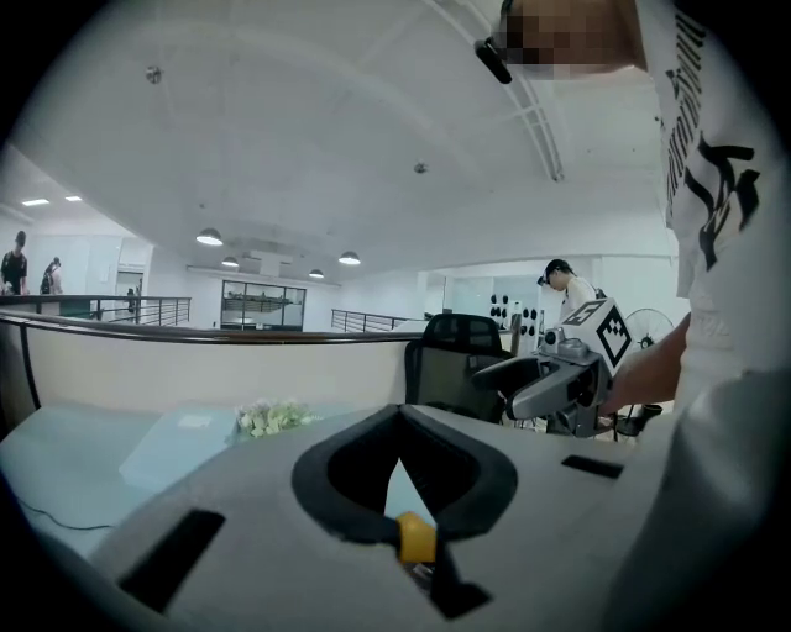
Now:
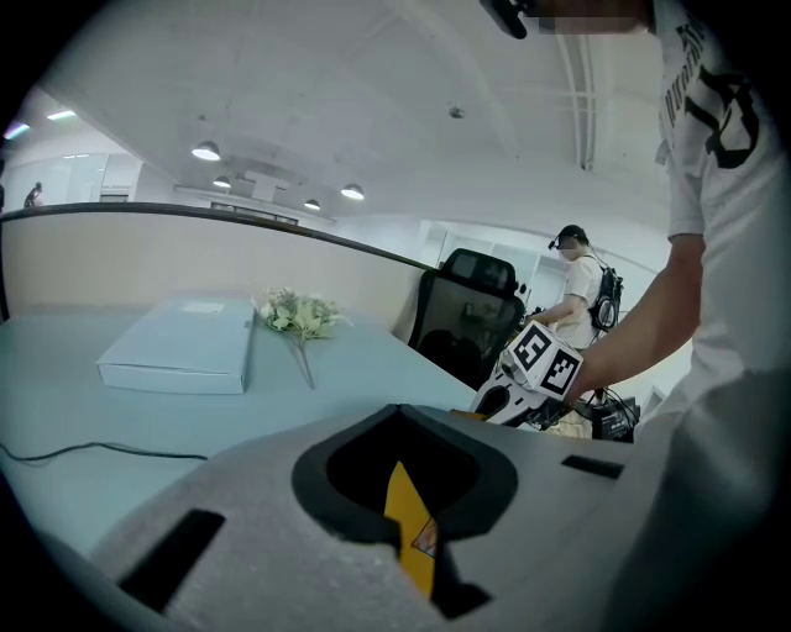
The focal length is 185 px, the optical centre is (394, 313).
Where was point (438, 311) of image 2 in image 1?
[430, 382]
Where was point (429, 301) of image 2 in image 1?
[421, 372]
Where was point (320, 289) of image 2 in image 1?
[298, 391]
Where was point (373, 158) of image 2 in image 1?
[362, 224]
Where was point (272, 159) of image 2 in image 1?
[272, 238]
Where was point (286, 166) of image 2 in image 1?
[286, 242]
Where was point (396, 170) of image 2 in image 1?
[384, 231]
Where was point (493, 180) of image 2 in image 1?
[474, 219]
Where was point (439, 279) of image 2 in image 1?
[426, 348]
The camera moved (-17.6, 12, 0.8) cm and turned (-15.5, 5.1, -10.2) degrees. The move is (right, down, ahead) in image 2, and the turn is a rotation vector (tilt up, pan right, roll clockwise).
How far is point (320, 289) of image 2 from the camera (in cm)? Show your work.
In image 1: (298, 391)
Lens distortion: too large to triangulate
Estimated depth: about 61.5 cm
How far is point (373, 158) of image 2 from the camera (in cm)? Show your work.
In image 1: (362, 224)
Lens distortion: too large to triangulate
Estimated depth: about 353.3 cm
